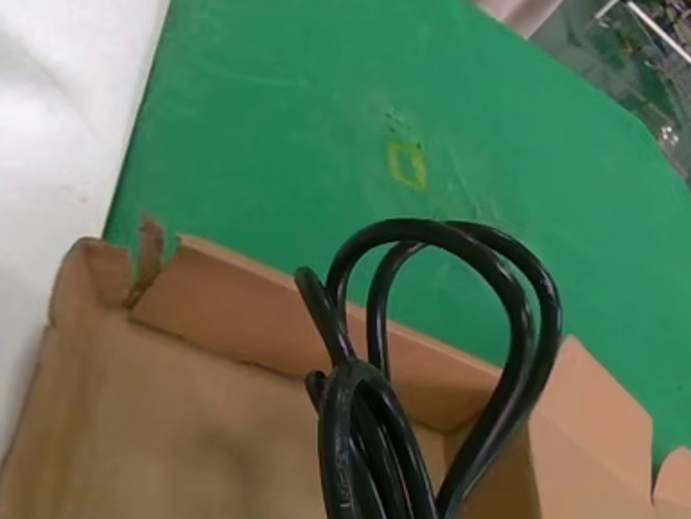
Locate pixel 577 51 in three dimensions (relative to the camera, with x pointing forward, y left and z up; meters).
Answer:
(3.367, -1.093, 0.980)

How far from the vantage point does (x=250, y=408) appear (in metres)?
0.298

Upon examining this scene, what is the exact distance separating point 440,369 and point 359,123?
217 millimetres

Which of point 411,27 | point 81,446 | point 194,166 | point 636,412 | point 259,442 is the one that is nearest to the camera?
point 81,446

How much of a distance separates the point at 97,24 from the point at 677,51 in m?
4.295

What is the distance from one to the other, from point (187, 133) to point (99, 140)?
4.8 centimetres

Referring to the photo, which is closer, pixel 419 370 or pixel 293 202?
pixel 419 370

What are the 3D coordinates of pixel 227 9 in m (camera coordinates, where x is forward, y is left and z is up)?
(0.461, 0.075, 0.158)

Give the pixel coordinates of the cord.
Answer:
(399, 415)

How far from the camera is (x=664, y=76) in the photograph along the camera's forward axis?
3954mm

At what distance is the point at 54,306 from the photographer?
0.741 ft

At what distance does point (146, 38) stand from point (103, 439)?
0.803 ft

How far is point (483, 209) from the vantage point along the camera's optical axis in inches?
20.03

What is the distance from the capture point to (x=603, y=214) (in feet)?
2.052

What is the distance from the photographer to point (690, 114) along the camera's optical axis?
385.2 cm

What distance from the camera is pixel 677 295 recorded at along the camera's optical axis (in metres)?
0.622

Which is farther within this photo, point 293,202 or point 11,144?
point 293,202

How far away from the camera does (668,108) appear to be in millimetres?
3672
